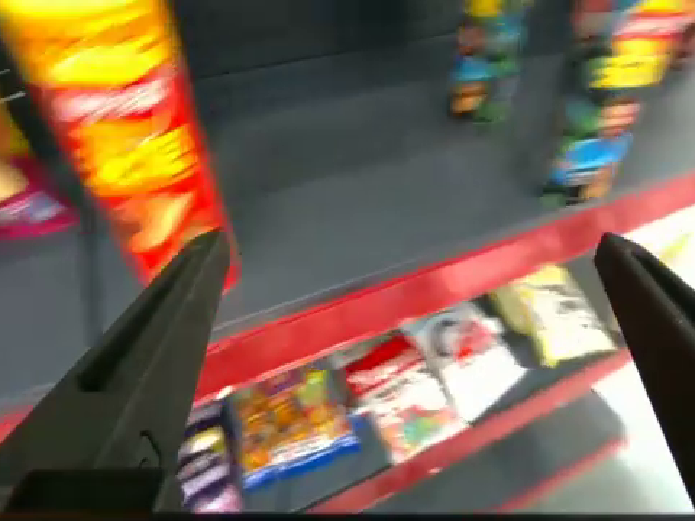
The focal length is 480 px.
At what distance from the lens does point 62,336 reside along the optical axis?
0.331 metres

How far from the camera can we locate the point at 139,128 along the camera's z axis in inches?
9.64

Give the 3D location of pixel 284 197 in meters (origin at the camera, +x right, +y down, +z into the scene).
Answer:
(-0.056, -0.056, 0.429)

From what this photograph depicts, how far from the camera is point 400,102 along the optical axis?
21.92 inches

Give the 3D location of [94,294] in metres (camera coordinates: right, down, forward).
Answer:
(-0.186, 0.026, 0.358)

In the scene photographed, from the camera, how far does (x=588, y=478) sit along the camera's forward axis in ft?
3.528

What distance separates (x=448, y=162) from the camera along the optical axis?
1.509 ft

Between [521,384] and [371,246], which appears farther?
[521,384]

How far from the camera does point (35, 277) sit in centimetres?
37.6

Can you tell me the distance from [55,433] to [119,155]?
0.211 metres

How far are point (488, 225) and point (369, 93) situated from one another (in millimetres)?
271

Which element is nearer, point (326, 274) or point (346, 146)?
point (326, 274)

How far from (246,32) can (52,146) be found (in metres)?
0.226

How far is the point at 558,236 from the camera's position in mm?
391

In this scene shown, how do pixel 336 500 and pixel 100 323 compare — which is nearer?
pixel 100 323

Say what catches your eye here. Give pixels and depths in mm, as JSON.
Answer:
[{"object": "shelf", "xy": [351, 172], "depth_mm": 454}, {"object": "red can", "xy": [128, 130], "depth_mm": 244}]

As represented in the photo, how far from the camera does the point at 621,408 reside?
120.3 centimetres

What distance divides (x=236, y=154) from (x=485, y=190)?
0.817ft
